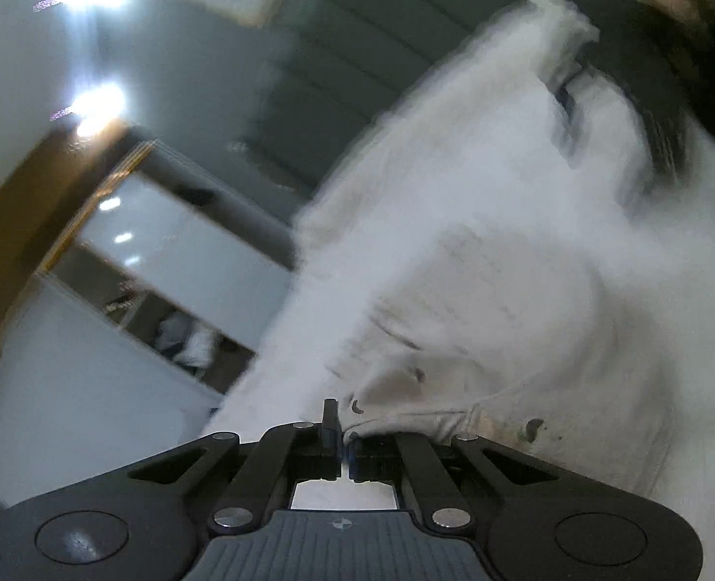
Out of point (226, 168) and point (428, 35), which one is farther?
point (226, 168)

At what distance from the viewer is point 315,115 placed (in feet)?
4.729

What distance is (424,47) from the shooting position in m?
1.006

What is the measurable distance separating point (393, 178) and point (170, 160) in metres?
1.911

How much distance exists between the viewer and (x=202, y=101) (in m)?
1.680

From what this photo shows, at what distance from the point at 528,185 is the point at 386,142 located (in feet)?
2.525

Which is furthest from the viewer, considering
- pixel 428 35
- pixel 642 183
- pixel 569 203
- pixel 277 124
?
pixel 277 124

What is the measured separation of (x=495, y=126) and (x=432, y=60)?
1.962 feet

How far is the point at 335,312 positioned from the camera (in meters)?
0.830

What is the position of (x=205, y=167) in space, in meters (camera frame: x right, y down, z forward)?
(-0.988, -0.826, 2.176)

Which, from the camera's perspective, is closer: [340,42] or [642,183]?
[642,183]

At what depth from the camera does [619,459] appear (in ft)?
0.476

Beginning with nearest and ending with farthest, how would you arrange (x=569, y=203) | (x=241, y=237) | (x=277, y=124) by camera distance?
1. (x=569, y=203)
2. (x=277, y=124)
3. (x=241, y=237)

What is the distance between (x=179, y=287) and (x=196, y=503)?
2.217 m

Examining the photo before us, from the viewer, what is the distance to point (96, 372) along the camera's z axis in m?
1.887

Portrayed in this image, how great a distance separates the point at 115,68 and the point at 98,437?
238.2 cm

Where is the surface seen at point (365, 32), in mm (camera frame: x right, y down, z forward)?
(36, -891, 1032)

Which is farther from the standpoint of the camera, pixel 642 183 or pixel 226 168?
pixel 226 168

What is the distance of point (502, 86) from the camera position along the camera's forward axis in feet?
2.228

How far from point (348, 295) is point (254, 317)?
147.4 centimetres

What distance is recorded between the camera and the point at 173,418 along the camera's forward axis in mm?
2021

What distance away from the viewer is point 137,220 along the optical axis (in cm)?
199.5

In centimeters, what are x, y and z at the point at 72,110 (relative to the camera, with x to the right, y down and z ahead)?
(-187.9, -127.9, 168.2)
